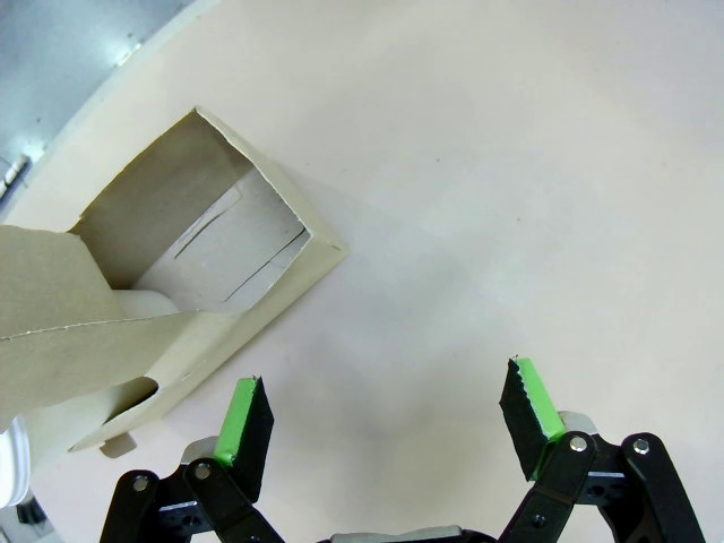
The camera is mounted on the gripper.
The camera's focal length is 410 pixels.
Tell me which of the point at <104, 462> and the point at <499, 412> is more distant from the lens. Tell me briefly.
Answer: I think the point at <104, 462>.
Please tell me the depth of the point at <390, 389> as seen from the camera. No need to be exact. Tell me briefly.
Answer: I'd say 24cm.
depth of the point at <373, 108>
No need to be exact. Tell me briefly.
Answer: I'd estimate 25cm.
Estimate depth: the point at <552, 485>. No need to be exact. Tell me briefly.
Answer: Roughly 8cm.
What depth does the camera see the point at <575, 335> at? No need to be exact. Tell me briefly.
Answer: Approximately 22cm.
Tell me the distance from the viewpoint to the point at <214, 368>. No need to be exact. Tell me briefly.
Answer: It's about 24cm away.
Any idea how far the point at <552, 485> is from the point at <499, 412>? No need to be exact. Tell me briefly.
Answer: About 16cm, straight-line.
